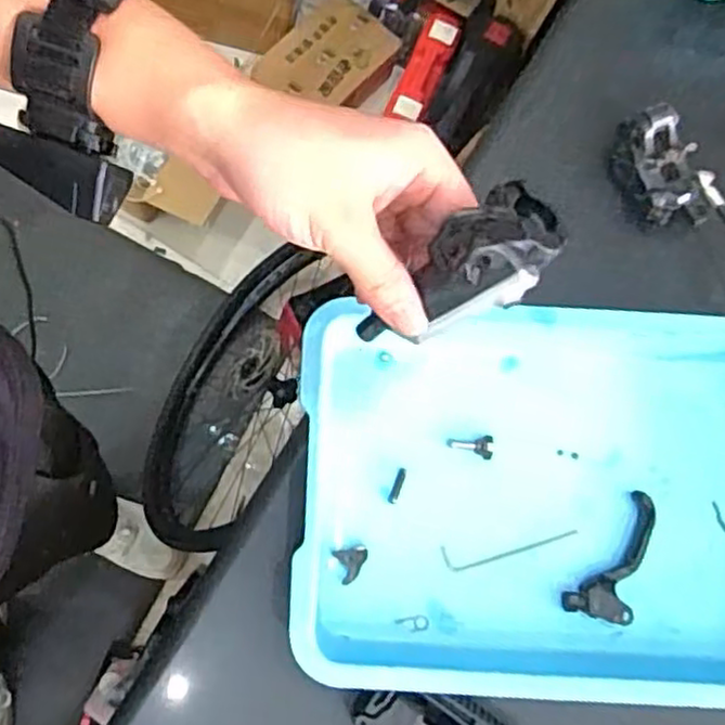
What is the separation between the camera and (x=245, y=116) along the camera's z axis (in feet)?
0.996

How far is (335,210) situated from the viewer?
31.7cm

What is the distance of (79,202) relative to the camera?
1.095ft

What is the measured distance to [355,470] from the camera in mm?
469

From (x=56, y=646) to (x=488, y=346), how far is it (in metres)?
1.023

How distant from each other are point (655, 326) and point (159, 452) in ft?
3.109

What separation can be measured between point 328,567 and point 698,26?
1.570 feet

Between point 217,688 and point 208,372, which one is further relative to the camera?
point 208,372

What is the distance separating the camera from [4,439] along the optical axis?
0.405 m

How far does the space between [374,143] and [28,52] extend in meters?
0.148

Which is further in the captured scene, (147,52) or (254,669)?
(254,669)

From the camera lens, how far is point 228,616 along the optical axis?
0.443 m

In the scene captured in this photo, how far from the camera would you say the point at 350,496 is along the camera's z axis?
46.6 cm

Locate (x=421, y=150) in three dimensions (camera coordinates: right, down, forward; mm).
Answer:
(23, -91, 329)

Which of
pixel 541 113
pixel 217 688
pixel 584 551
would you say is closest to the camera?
pixel 217 688

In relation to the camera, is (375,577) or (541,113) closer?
(375,577)

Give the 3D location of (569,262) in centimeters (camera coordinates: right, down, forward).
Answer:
(13.5, -6.7, 53.3)

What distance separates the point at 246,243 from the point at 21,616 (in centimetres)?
78.1

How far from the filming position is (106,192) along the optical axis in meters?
0.339

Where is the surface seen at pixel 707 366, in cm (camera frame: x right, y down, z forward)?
(21.7, 0.4, 52.0)

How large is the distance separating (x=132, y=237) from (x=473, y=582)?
1105mm

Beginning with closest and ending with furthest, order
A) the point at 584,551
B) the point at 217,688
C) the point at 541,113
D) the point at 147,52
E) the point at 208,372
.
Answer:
the point at 147,52
the point at 217,688
the point at 584,551
the point at 541,113
the point at 208,372

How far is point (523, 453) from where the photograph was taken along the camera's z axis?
490mm
